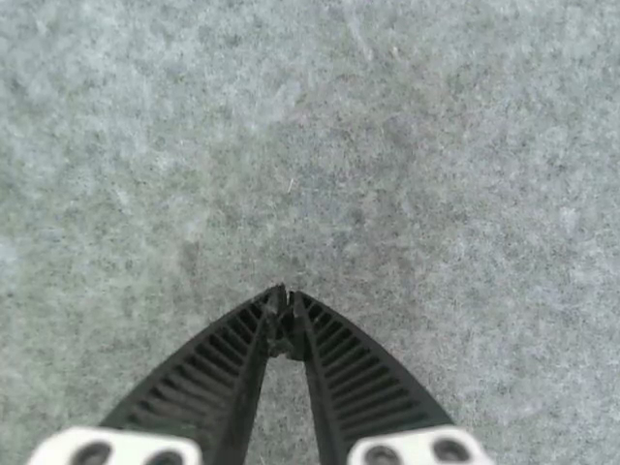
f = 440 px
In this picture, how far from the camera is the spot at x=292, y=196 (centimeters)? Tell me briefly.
Depth: 15.5 cm.

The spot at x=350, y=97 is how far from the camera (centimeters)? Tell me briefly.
It's about 16.5 cm away.

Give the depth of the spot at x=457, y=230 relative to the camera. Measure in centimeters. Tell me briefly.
Somewhere near 16.9 cm.

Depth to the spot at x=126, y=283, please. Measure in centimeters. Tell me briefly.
It's 14.0 cm away.

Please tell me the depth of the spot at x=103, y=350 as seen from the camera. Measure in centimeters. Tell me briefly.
About 13.6 cm.

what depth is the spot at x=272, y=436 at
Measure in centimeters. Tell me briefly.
It's 14.4 cm away.

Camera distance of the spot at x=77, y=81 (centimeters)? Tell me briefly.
I'd say 14.4 cm.

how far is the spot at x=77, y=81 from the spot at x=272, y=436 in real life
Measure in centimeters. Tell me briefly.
approx 13.3 cm

